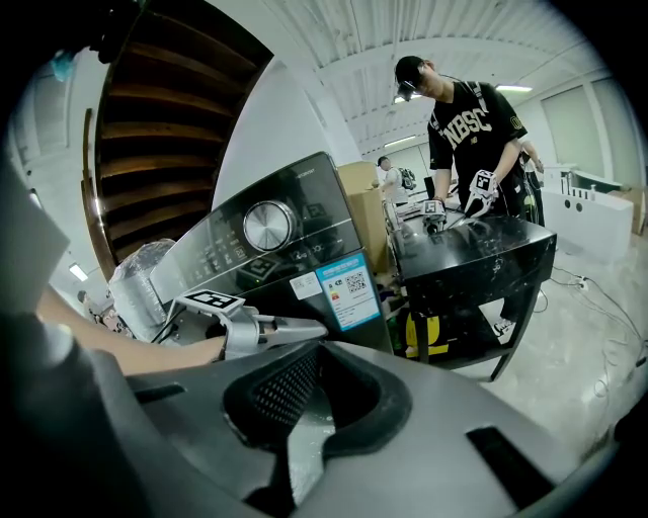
From where the picture was taken, the surface at column 436, row 282 is about 0.326 m away.
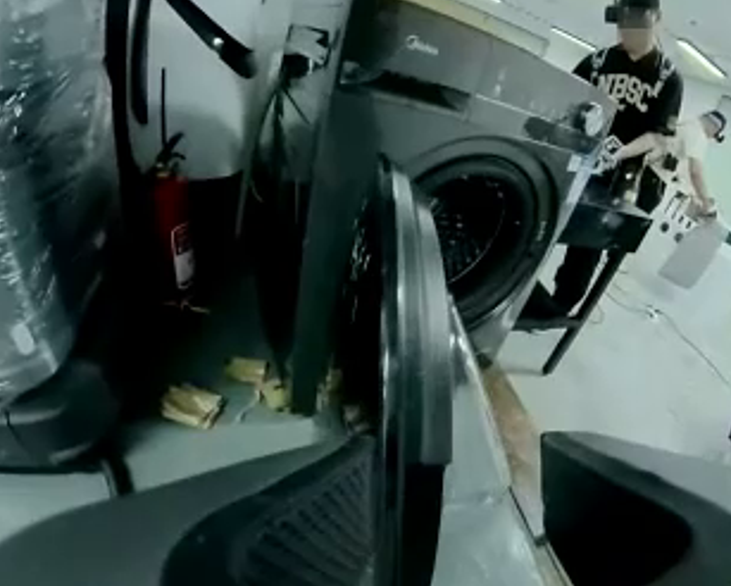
From where the picture was taken, the surface at column 448, row 96 is about 0.447 m away.
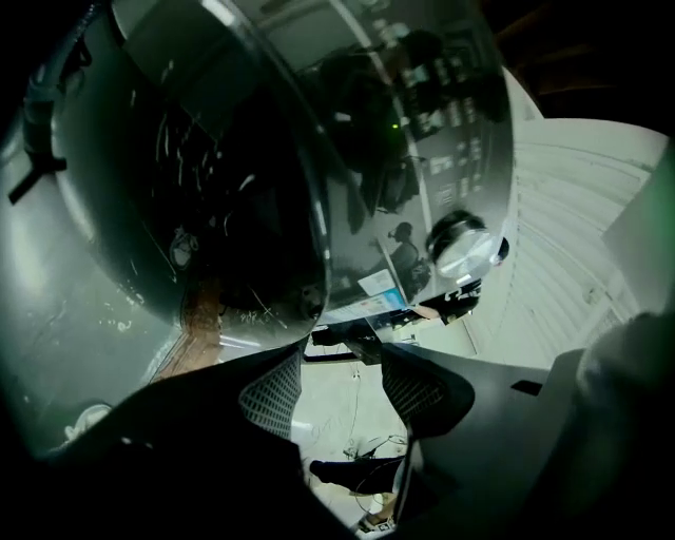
From where the picture was taken, the surface at column 358, row 245 is about 0.134 m away.
